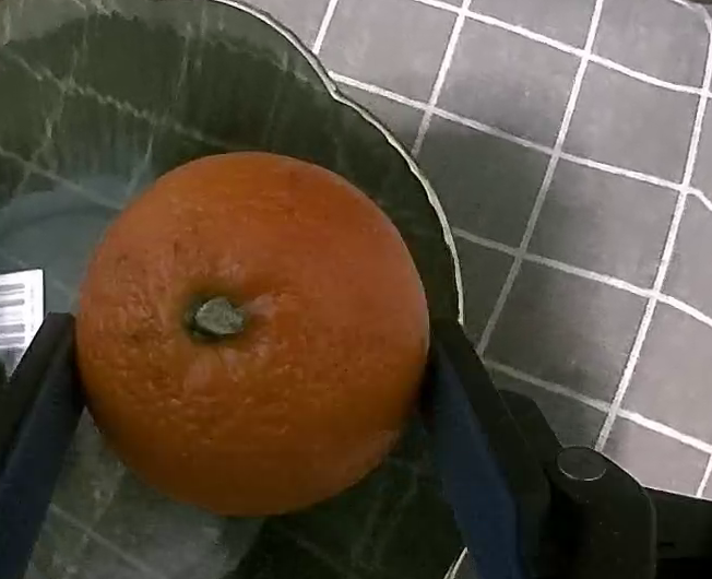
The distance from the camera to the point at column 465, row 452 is 9.5 cm.
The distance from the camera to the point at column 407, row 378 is 10.6 cm.
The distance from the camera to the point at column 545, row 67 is 19.2 cm.
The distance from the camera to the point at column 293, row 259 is 9.5 cm.
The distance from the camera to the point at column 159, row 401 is 9.4 cm.
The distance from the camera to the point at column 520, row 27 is 19.3 cm.
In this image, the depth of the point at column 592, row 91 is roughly 18.9 cm.
